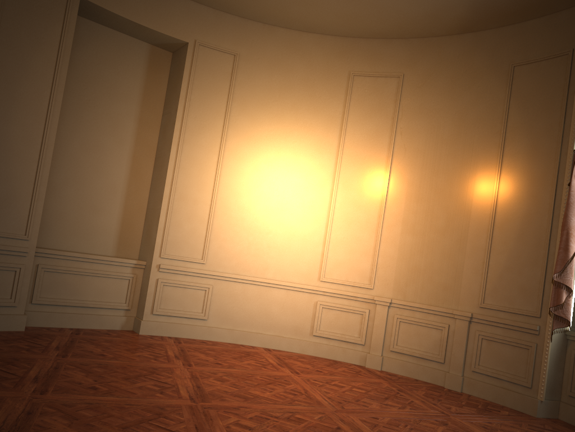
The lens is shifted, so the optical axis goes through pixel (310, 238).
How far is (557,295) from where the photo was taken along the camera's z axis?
16.0 feet

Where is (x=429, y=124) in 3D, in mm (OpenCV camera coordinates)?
(1493, -1443, 6259)

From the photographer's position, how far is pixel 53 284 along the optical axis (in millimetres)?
5775

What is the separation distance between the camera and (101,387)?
149 inches

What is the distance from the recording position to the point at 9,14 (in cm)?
498

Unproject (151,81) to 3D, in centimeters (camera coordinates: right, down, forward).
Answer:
(-212, -209, 662)

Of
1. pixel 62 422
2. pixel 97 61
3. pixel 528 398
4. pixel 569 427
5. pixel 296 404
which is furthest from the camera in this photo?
pixel 97 61

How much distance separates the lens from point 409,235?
6210 millimetres

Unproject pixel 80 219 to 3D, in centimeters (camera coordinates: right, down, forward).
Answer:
(-285, -25, 617)

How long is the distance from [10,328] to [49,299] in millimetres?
576

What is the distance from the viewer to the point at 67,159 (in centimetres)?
605

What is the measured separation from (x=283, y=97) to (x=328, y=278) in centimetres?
249

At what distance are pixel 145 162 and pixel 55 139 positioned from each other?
109cm

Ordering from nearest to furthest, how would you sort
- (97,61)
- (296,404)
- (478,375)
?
(296,404) < (478,375) < (97,61)

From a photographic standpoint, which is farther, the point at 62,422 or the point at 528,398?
the point at 528,398

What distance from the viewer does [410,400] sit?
4.82m

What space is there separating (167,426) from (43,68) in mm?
4158

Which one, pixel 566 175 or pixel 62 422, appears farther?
pixel 566 175

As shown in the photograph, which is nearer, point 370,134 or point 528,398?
point 528,398

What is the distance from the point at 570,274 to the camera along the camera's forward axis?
4.83 meters

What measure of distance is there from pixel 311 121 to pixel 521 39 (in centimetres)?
269

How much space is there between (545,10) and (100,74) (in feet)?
17.3

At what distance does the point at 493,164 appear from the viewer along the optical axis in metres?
5.72
